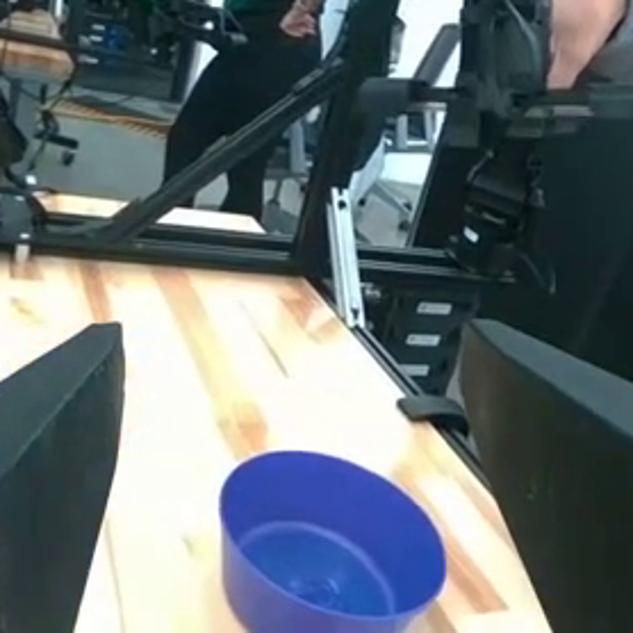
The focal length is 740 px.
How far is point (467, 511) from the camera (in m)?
0.502
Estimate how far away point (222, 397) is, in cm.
57.8
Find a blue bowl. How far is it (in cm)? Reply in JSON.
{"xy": [331, 540], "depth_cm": 44.0}
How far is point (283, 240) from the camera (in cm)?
88.3
